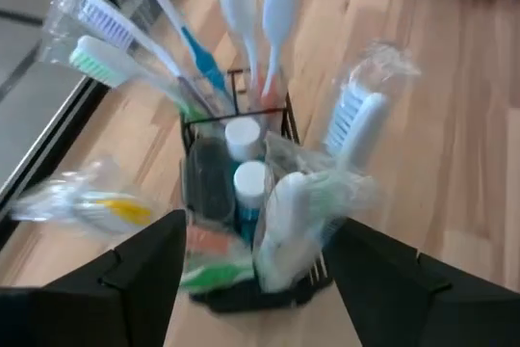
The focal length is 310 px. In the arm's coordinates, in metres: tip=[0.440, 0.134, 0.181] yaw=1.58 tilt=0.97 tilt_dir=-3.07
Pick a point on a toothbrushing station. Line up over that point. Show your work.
Toothbrushing station: at (231, 198)
Where the gripper would land: (260, 320)
Gap right in the image ≈ -0.015 m
Gap up in the image ≈ 0.049 m
Image right, in the arm's axes = (cos(yaw), sin(yaw)) = (cos(1.58), sin(1.58)) = (-0.009, 1.000)
Image up, in the arm's axes = (-sin(yaw), cos(yaw)) = (-1.000, -0.009)
Move = gap right · image right + gap up · image up = -0.015 · (-0.009, 1.000) + 0.049 · (-1.000, -0.009) = (-0.049, -0.015) m
Target = tip + move = (0.440, 0.134) + (-0.049, -0.015) = (0.391, 0.119) m
Length of the move = √((-0.049)² + (-0.015)²) = 0.051 m
Lined up to begin with (within 0.02 m)? 0.051 ≥ 0.02, so no
